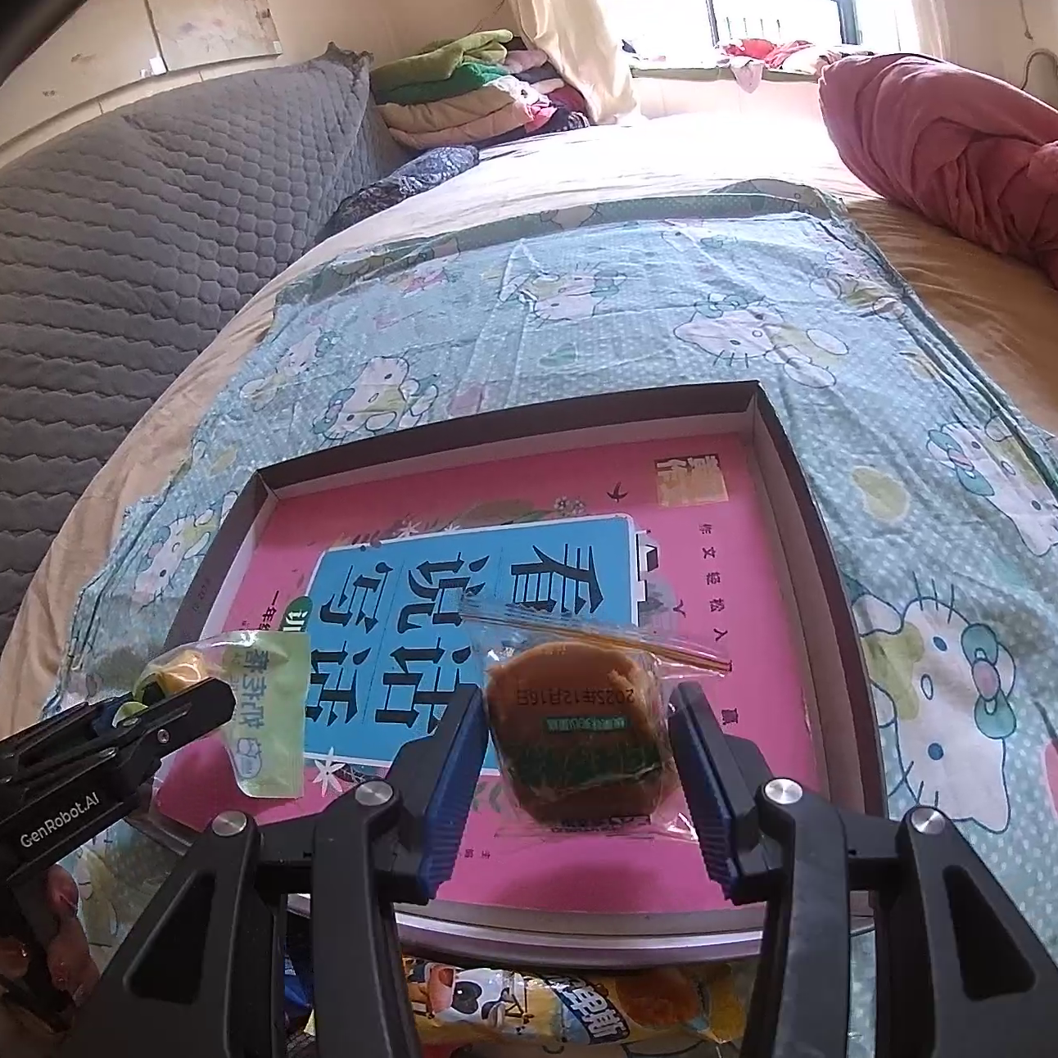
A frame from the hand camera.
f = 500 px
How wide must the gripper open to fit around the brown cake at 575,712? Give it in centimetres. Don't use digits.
Four centimetres

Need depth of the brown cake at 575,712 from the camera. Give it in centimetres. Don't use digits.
Eleven centimetres

